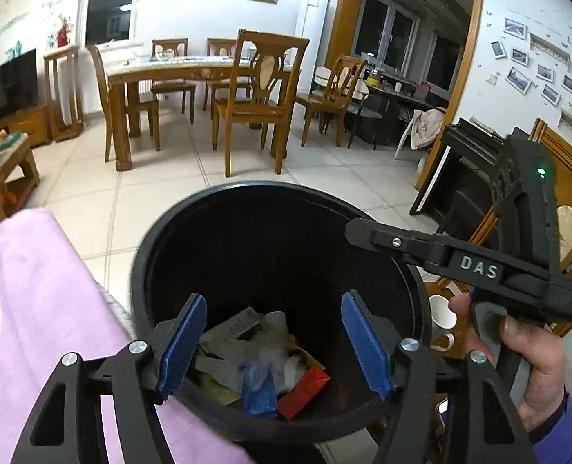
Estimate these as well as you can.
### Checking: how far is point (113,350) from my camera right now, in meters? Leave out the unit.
0.124

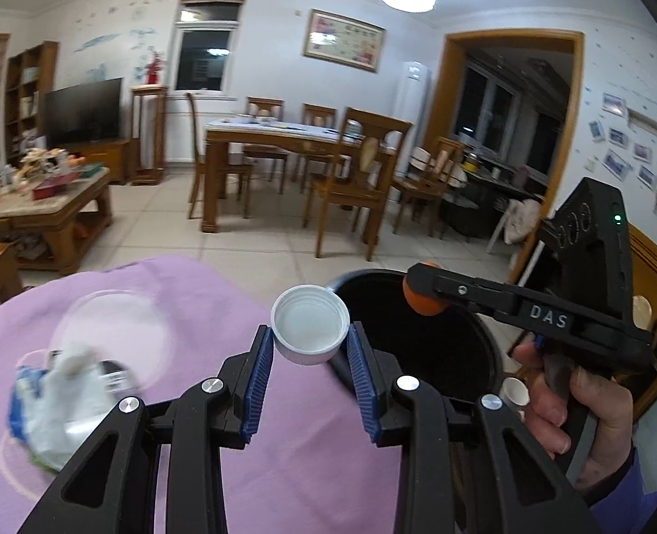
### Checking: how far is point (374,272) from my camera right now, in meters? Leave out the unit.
0.448

